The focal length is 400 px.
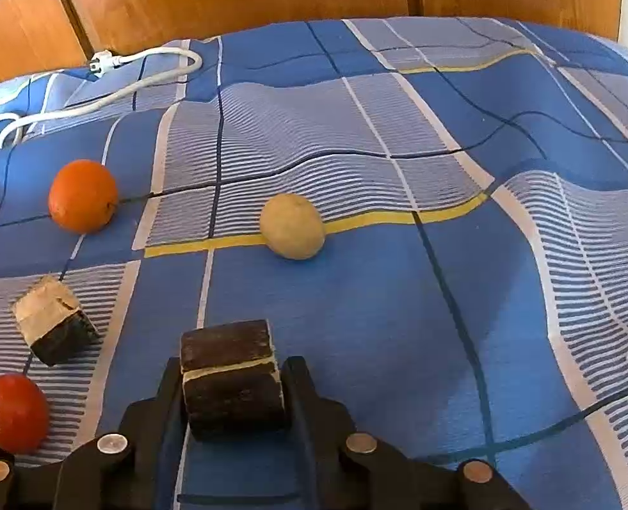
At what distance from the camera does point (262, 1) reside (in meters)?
0.364

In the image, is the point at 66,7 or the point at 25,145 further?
the point at 66,7

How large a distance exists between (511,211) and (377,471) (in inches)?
4.53

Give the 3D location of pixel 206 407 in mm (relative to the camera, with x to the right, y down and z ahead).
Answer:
(-26, 39, 93)

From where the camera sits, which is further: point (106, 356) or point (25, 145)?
point (25, 145)

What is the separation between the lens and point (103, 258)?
0.558ft

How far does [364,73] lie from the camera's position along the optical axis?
272mm

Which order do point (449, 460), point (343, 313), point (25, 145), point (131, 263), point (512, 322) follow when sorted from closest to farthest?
point (449, 460) < point (512, 322) < point (343, 313) < point (131, 263) < point (25, 145)

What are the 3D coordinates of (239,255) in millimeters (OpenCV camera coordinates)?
(-31, 0, 162)

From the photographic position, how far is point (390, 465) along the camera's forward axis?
7.3 centimetres

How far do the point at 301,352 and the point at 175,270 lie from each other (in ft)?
0.224

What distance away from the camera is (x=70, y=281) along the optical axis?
161mm

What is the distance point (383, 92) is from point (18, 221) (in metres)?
0.258

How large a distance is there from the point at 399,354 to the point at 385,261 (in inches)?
1.66

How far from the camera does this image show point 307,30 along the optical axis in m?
0.339

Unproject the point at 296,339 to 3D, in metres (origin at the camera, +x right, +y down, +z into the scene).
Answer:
(-0.006, 0.029, 0.132)

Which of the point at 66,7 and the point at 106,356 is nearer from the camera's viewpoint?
the point at 106,356

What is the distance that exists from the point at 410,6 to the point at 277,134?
12.17 inches

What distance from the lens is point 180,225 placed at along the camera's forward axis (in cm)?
18.0

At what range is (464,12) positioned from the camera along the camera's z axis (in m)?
0.394

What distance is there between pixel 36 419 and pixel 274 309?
9.5 cm

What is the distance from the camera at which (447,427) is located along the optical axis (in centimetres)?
9.9

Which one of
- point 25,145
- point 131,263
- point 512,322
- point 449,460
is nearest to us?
point 449,460
